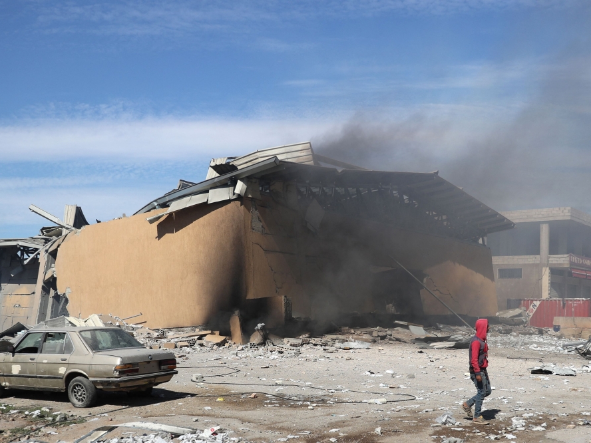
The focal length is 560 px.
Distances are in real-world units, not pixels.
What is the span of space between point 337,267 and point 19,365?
13777 mm

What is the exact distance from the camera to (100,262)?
20.1m

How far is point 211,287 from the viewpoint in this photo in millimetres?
16720

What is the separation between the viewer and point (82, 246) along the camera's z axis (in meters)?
21.0

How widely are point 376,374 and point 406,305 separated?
1327 centimetres

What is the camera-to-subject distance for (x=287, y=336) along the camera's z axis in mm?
17749

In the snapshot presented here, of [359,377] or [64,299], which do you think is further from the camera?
[64,299]

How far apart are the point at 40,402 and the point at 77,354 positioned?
47.6 inches

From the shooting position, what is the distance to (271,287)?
58.3 feet

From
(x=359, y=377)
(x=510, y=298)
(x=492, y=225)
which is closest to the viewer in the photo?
(x=359, y=377)

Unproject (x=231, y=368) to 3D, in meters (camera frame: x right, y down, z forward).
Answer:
(-1.39, 3.20, 12.30)

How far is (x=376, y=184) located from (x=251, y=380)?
1275cm

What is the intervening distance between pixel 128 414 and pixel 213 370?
4.47m

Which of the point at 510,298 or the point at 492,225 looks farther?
the point at 510,298

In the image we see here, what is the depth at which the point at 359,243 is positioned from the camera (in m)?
22.5

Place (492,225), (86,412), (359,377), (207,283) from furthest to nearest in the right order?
(492,225) > (207,283) > (359,377) > (86,412)

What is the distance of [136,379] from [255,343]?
328 inches

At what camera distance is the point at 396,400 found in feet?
27.9

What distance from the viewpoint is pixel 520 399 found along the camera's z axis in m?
8.36

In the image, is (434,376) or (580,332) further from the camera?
(580,332)

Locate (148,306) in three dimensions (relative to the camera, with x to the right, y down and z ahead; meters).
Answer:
(-4.70, 2.74, 18.03)

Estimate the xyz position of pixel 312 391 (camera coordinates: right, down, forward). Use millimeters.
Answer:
(282, 2835, 9400)

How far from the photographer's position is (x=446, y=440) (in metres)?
5.83
